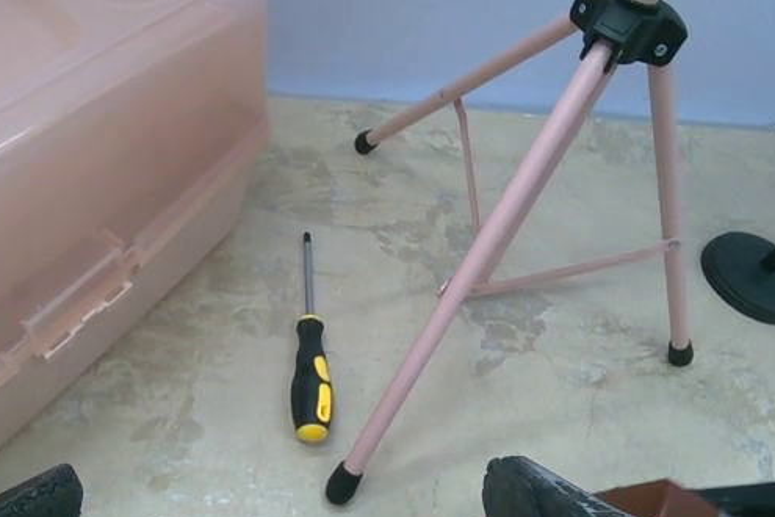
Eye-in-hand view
[request] Side offset from my fingertips to the pink tripod leg at (592, 77), in m? Use signs: + is right.
[reply] +0.146
[request] Teleop check — nudging the hand 0.5 meters forward, would it still be short of the pink tripod leg at (592, 77)? (yes/no)
[reply] No.
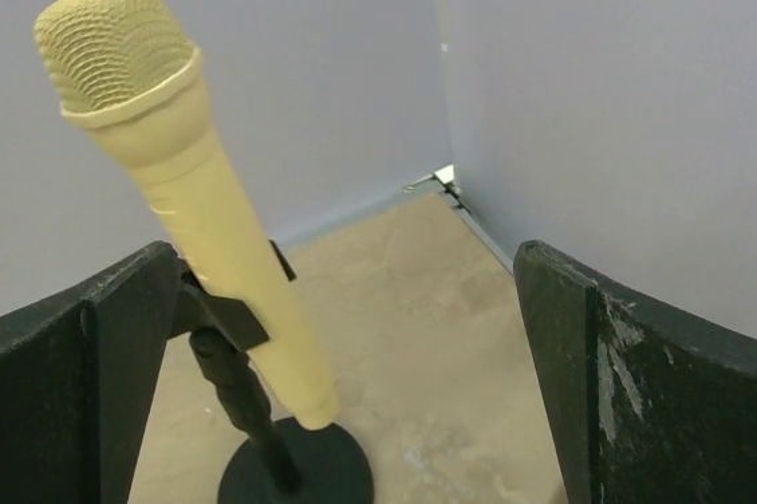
[request] Side offset from my fingertips to the cream stick microphone, in m? Positive means right.
[reply] -0.069
[request] Teleop check — nudging the hand 0.05 meters forward, would it still be short of the cream stick microphone? (yes/no)
[reply] Yes.
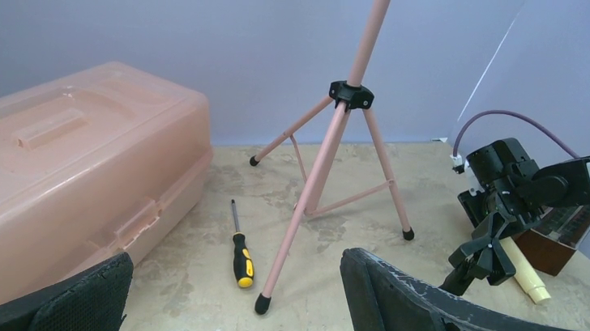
[request] Side offset from my fingertips to the pink tripod leg at (327, 150), in m? Positive means right.
[reply] +0.098
[request] Teleop check — nudging the hand 0.2 meters forward, would it still be short of the pink tripod leg at (327, 150)? (yes/no)
[reply] Yes.
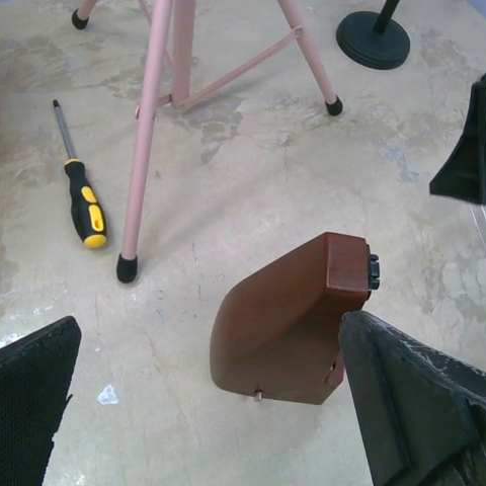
[request] Side offset from my fingertips to the tripod leg at (127, 265), in m? Count right as positive.
[reply] -0.096
[request] Teleop check — nudging the hand 0.4 meters forward, would it still be short of the tripod leg at (127, 265)? (yes/no)
[reply] No.
